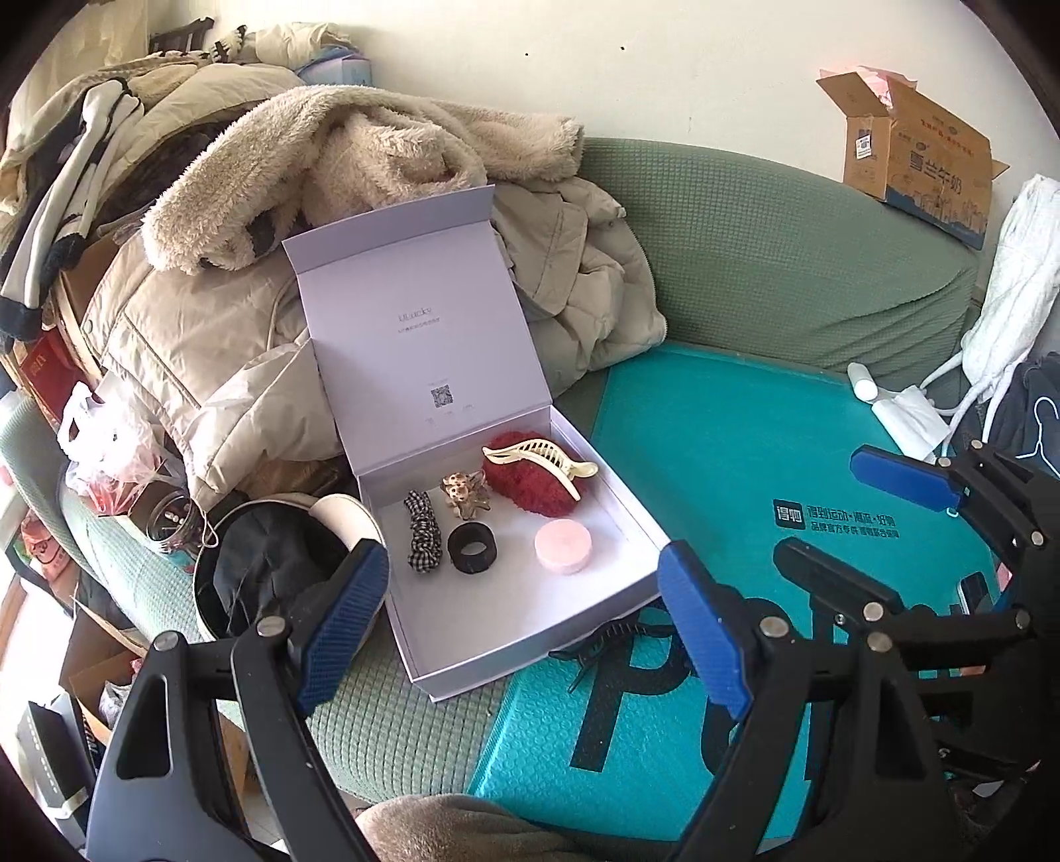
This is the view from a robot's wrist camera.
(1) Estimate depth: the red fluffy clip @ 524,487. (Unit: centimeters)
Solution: It's 44.1cm away.
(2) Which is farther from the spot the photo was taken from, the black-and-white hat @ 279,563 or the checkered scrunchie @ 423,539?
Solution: The checkered scrunchie, I'd say.
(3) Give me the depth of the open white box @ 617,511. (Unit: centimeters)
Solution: That's 42.2cm.
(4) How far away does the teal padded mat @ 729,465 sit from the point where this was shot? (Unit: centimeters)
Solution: Roughly 48.9cm from the viewpoint.
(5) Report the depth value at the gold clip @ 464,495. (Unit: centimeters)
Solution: I'd say 42.8cm.
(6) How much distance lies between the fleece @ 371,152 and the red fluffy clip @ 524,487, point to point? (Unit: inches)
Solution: About 16.5in, straight-line.
